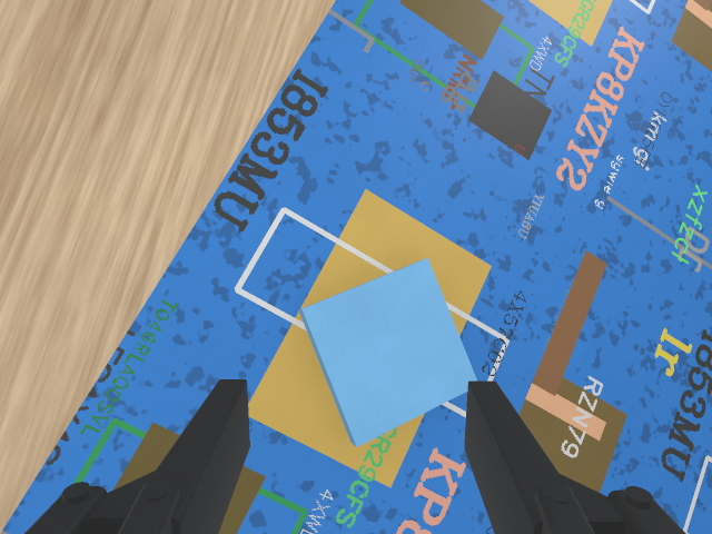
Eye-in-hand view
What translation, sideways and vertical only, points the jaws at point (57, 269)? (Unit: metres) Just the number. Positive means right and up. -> (-0.11, 0.03)
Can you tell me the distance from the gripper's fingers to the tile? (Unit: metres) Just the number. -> 0.06
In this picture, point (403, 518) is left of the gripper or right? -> right
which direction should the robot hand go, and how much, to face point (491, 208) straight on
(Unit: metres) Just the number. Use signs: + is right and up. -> (0.06, 0.05)
